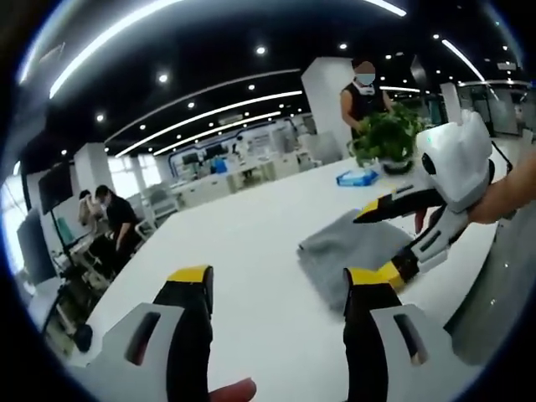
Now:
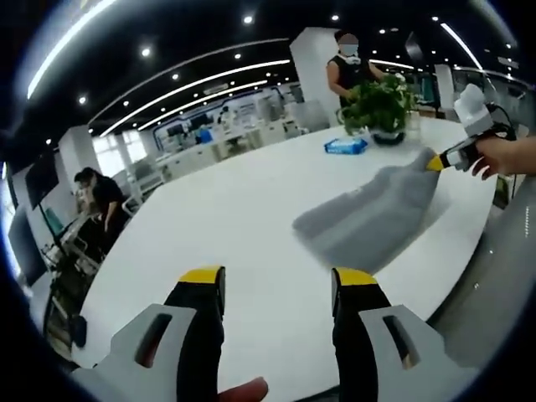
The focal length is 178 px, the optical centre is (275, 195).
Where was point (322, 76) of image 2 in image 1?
[336, 106]
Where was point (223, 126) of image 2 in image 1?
[237, 157]
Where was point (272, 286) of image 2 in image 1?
[281, 312]
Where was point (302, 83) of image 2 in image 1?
[314, 114]
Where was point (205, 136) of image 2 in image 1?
[220, 166]
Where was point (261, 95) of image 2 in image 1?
[275, 126]
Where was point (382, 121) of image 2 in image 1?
[391, 151]
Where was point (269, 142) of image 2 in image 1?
[282, 175]
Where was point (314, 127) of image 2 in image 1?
[327, 160]
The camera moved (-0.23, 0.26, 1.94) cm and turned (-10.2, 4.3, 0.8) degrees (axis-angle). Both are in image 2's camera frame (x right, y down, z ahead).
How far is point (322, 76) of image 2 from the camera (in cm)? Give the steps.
Same point in image 1: (336, 106)
Lens distortion: too large to triangulate
Depth by eye ≈ 282.6 cm
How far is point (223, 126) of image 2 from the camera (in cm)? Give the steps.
Same point in image 1: (237, 157)
Lens distortion: too large to triangulate
Depth by eye ≈ 296.8 cm
